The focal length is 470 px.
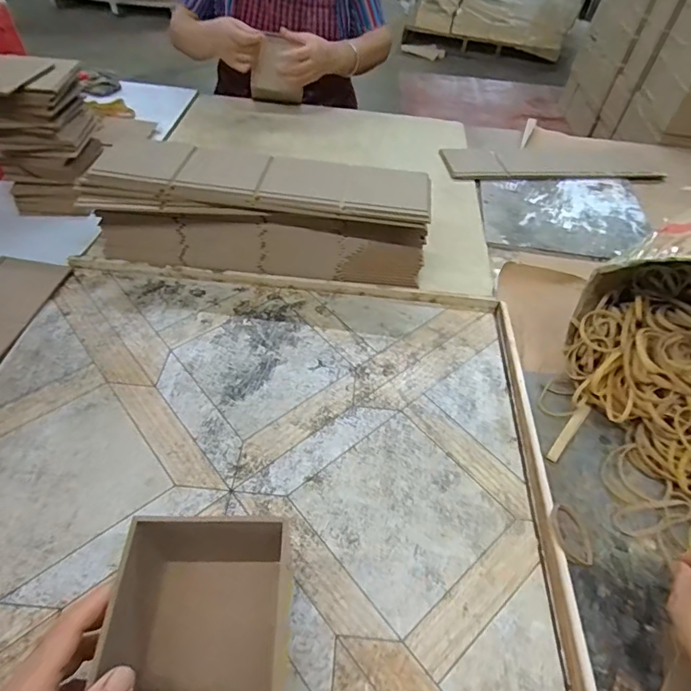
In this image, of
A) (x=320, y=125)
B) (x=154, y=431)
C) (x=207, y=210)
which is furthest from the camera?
(x=320, y=125)

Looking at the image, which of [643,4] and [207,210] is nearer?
[207,210]

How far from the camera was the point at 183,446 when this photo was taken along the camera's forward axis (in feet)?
1.614

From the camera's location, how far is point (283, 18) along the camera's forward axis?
1072 mm

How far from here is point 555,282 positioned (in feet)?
2.156

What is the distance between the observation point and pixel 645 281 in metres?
0.559

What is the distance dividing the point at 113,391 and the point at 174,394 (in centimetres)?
6.9

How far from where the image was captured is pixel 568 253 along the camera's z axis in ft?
2.479

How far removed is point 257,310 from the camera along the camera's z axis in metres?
0.632

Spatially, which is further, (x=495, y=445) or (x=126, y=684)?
(x=495, y=445)

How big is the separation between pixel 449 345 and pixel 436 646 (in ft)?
1.119

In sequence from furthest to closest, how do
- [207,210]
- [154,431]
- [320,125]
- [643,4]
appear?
[643,4]
[320,125]
[207,210]
[154,431]

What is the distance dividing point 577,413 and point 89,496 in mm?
530

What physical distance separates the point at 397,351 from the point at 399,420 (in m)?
0.102

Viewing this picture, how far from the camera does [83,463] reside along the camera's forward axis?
475mm

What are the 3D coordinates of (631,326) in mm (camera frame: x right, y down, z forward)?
(317, -21, 516)

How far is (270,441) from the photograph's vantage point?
1.644 ft

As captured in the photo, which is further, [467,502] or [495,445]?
[495,445]

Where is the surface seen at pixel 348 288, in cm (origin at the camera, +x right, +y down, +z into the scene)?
(0.4, -8.0, 65.8)

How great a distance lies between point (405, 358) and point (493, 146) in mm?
638

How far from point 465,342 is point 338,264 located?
0.204 m

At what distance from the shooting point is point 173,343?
587mm

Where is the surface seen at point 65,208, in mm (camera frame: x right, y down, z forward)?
(-467, -228, 779)
